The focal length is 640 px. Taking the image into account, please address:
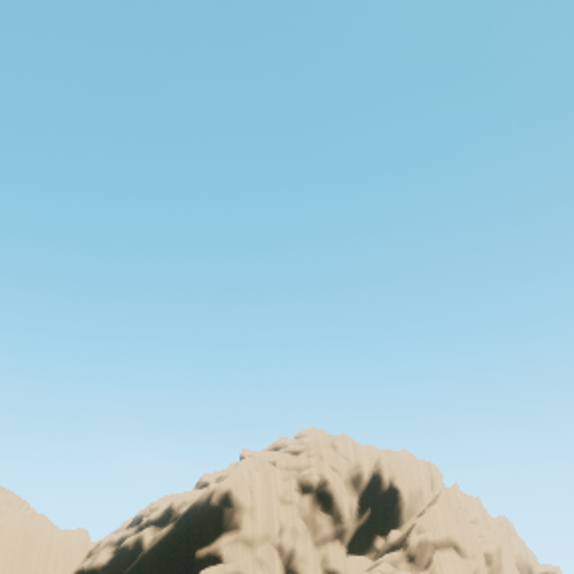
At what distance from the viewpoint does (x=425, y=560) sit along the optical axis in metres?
52.2

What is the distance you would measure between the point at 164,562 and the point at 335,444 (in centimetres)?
1640

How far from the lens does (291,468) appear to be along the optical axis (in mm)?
54618

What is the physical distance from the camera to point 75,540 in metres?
55.2

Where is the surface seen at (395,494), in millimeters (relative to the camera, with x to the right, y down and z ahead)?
(7872, 16194, 56463)

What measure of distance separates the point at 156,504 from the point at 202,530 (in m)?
7.77

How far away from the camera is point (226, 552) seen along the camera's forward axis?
48.5 metres

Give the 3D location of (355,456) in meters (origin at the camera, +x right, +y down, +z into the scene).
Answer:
(4.79, 13.38, 56.17)

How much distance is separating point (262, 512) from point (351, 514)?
24.9 feet

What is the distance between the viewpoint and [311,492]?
53.7 m

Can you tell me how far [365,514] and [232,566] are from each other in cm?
1233

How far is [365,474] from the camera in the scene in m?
55.5

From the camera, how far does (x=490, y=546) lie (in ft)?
181

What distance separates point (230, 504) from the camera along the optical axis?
1991 inches

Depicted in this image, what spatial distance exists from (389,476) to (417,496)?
10.5 feet

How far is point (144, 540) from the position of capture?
5164cm

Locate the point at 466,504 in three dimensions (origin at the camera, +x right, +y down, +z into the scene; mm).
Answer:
(13659, 17228, 58503)
